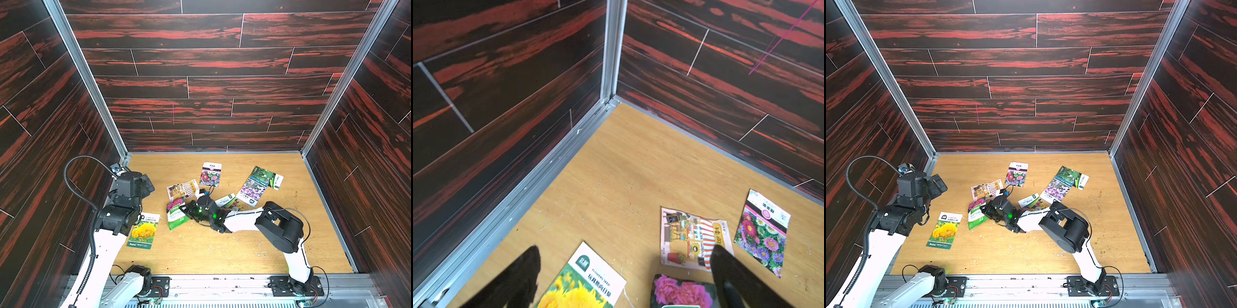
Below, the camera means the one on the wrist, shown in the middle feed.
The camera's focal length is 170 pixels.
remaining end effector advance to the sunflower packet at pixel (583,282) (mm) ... 129
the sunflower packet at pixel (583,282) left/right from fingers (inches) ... 2.9 left
